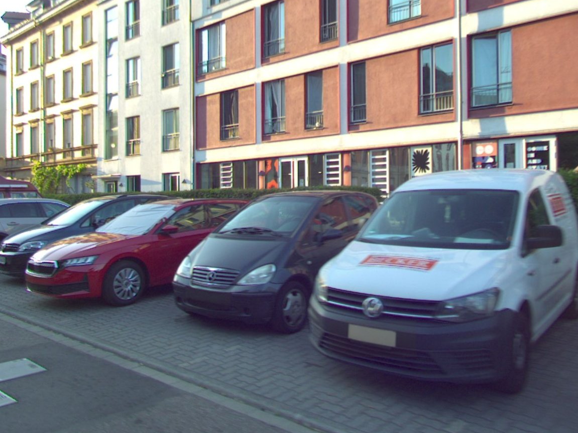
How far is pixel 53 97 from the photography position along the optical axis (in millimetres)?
37548

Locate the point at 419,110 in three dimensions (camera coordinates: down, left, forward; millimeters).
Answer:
(-3765, -4748, 18041)

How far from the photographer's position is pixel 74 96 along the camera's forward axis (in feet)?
116

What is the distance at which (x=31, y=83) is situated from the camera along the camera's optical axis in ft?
132

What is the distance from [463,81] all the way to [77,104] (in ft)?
92.0

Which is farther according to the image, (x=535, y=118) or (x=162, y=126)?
(x=162, y=126)

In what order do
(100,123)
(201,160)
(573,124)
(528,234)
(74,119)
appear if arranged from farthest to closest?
(74,119)
(100,123)
(201,160)
(573,124)
(528,234)

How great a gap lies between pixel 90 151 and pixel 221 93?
44.3ft

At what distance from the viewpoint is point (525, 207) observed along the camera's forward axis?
538 centimetres

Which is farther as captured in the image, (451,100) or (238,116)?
(238,116)

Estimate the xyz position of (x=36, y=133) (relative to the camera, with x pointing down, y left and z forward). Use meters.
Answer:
(-6.40, 20.06, 39.58)

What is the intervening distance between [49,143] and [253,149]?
22.9 meters

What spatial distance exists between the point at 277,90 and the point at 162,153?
358 inches

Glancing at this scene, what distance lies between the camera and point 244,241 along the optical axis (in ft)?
19.4

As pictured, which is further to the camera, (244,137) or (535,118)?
(244,137)

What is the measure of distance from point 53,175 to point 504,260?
127ft

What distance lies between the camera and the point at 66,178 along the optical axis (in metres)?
36.3

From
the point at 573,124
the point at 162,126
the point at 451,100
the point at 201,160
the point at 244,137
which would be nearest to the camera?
the point at 573,124

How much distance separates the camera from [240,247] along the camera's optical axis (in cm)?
596

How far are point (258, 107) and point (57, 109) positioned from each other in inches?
842

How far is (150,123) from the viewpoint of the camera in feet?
94.8

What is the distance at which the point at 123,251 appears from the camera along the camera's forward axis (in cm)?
708

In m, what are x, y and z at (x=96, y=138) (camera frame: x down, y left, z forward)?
(-5.07, 12.77, 33.12)
